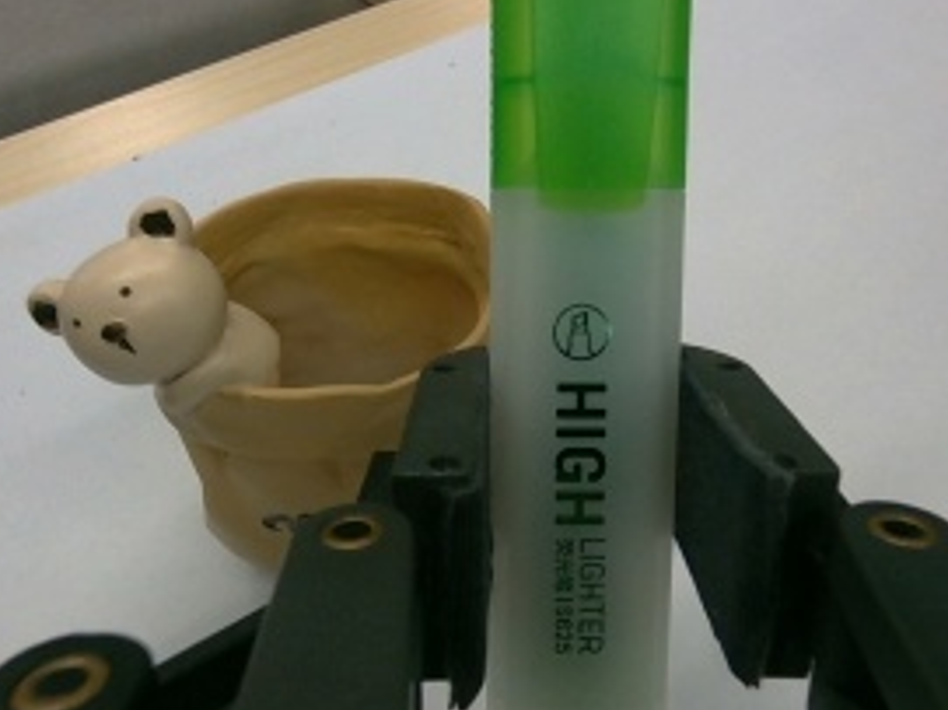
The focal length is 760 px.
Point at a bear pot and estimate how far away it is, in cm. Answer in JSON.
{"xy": [334, 348], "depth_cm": 20.6}
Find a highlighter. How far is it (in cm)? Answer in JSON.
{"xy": [585, 288], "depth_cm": 8.3}
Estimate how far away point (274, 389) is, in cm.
13.9
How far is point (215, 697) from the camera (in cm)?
6.6
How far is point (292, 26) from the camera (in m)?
1.88
